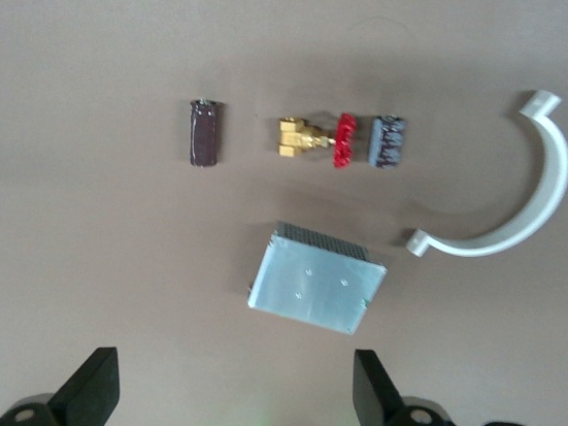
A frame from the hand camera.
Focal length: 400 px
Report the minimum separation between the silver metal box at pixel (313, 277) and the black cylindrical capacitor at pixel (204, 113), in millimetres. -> 93mm
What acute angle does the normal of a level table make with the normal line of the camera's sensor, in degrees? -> 24°
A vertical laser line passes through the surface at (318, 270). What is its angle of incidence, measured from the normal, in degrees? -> 1°
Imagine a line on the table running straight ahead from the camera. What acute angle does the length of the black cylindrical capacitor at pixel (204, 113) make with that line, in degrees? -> 5°
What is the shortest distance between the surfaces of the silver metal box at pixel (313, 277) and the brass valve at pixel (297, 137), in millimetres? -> 79mm
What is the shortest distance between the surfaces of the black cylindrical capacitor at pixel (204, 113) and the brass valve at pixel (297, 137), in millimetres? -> 60mm
